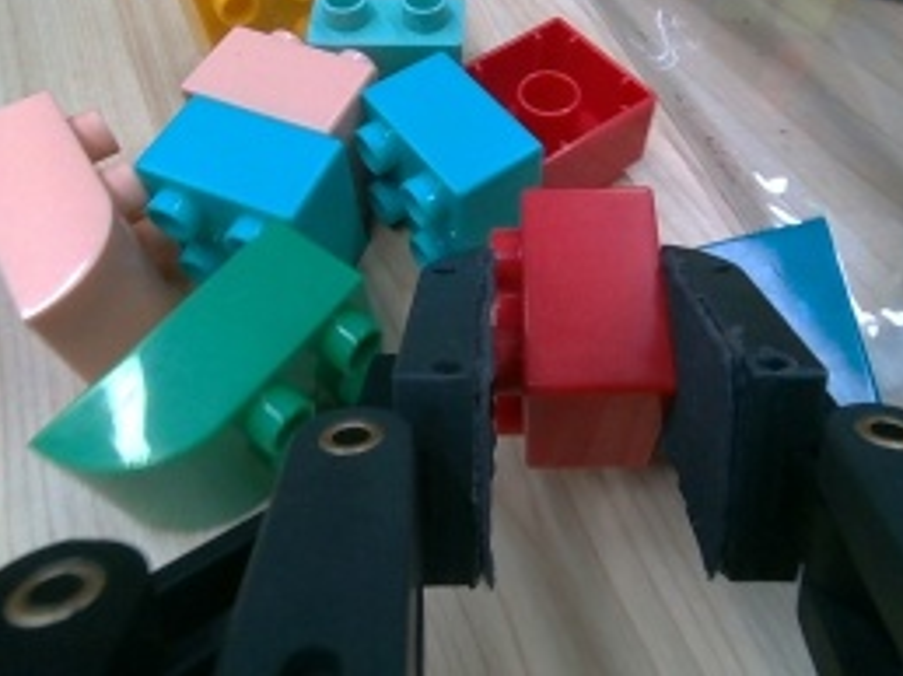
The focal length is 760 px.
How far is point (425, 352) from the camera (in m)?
0.077
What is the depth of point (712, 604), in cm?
12.3
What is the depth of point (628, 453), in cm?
10.2
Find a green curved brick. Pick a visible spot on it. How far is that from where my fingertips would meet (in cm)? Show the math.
Where the fingertips would meet: pixel (573, 314), depth ≈ 11.2 cm
Green curved brick: pixel (173, 436), depth ≈ 10.4 cm
Forward = object depth - fingertip depth = 10.4 - 11.2 = -0.8 cm
Right of the fingertips ≈ -5.5 cm
Down from the fingertips ≈ 1.6 cm
Straight-line distance = sqrt(forward^2 + right^2 + down^2) = sqrt((-0.8)^2 + (-5.5)^2 + 1.6^2) = 5.8 cm
